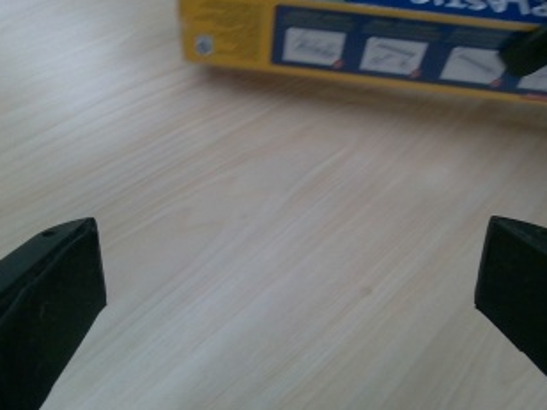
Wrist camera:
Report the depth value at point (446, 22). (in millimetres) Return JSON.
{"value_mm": 243}

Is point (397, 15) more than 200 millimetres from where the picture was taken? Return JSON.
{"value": true}

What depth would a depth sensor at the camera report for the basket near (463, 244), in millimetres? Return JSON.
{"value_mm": null}

